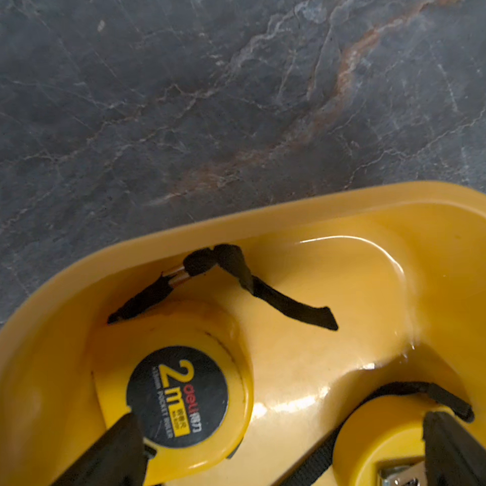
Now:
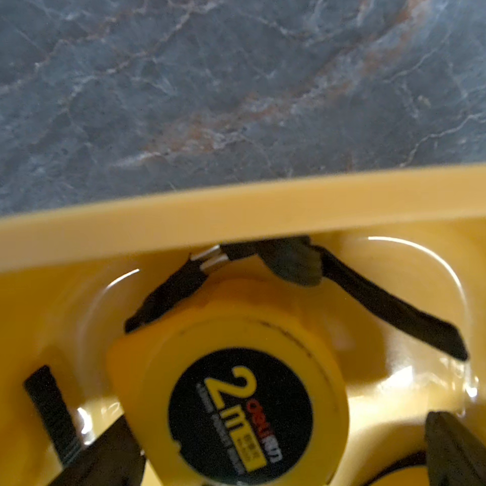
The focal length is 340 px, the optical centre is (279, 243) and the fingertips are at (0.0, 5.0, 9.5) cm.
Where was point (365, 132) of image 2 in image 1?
[319, 167]
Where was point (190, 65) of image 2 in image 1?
[198, 132]
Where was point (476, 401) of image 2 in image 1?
[413, 342]
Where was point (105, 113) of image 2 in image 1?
[139, 169]
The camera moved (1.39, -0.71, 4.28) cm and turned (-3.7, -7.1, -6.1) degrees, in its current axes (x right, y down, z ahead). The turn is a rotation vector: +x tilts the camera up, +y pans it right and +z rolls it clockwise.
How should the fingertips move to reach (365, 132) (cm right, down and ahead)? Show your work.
In image 1: (319, 167)
Lens distortion: small
Without the rotation = (319, 167) rotated by (3.7, 7.1, 6.1) degrees = (373, 149)
Parallax in y = 149 - 132 = 17 px
Pixels from centre = 149 - 243 = -94 px
Depth = (focal length * move down - pixels from centre * move ahead) / parallax = (340 * (-0.71) - (-94) * 4.28) / 17 = (-241.4 - (-402.32)) / 17 = 160.92 / 17 = 9.5 cm
Right of the camera: about 2.4 cm
Down from the camera: about -2.9 cm
Offset = (right, down, depth) - fingertips = (2.4, -2.9, 9.5) - (0.0, 5.0, 9.5) = (2.4, -7.9, 0.0) cm
Between the fingers? no
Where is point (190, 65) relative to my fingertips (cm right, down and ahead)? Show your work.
In image 1: (198, 132)
Lens distortion: small
Without the rotation = (198, 132) rotated by (3.7, 7.1, 6.1) degrees = (253, 104)
Parallax in x = 253 - 190 = 63 px
Pixels from centre = 253 - 279 = -26 px
Depth = (focal length * move right - pixels from centre * move ahead) / parallax = (340 * 1.39 - (-26) * 4.28) / 63 = (472.6 - (-111.28)) / 63 = 583.88 / 63 = 9.3 cm
Right of the camera: about -2.5 cm
Down from the camera: about -4.6 cm
Offset = (right, down, depth) - fingertips = (-2.5, -4.6, 9.3) - (0.0, 5.0, 9.5) = (-2.5, -9.6, -0.2) cm
Between the fingers? no
